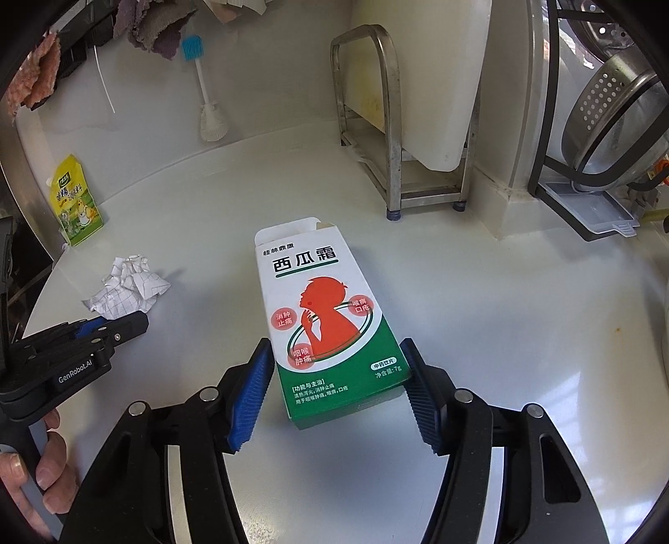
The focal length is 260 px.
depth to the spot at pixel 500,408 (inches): 2.8
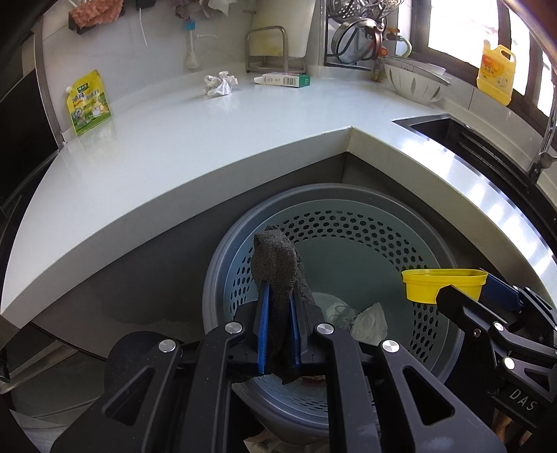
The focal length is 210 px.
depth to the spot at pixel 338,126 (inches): 8.9
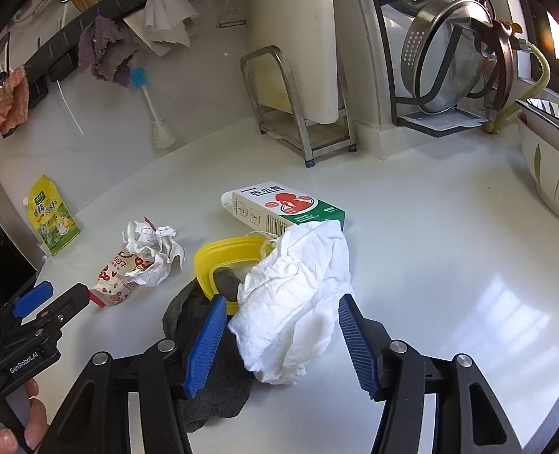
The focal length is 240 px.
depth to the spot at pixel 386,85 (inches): 9.1
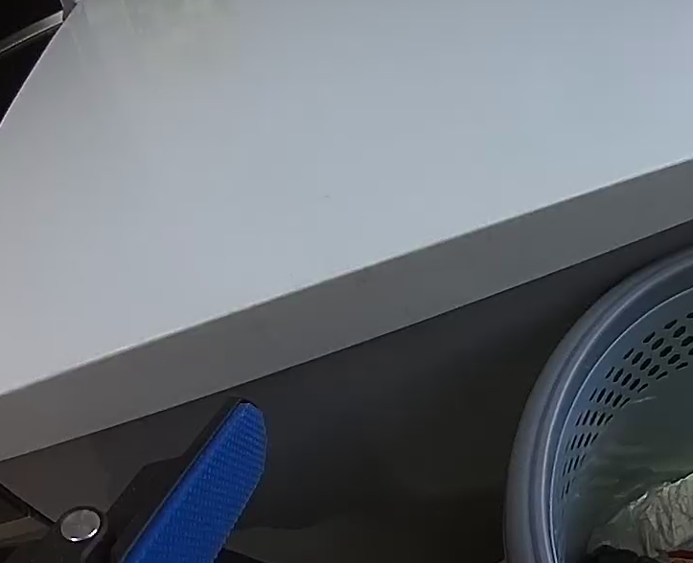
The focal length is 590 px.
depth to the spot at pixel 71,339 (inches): 8.0
